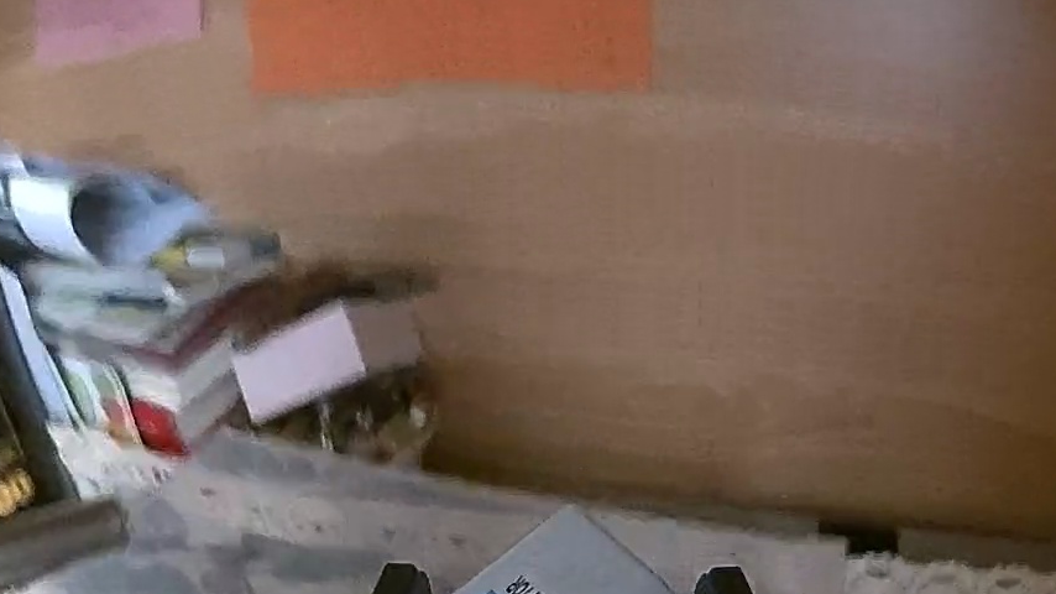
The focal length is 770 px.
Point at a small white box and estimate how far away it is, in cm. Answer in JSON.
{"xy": [346, 339], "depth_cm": 33.2}
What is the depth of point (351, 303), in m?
0.340
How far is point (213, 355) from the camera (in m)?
0.339
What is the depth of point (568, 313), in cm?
37.5
